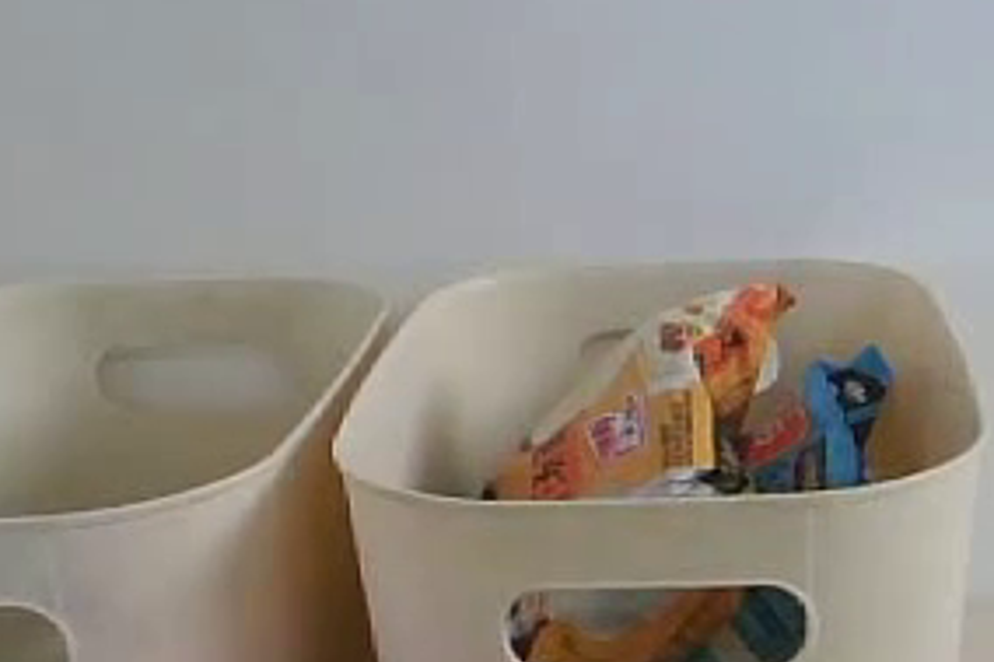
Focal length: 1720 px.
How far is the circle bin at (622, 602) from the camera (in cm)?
46.0
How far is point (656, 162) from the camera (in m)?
0.622
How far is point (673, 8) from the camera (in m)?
0.599
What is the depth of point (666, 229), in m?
0.633
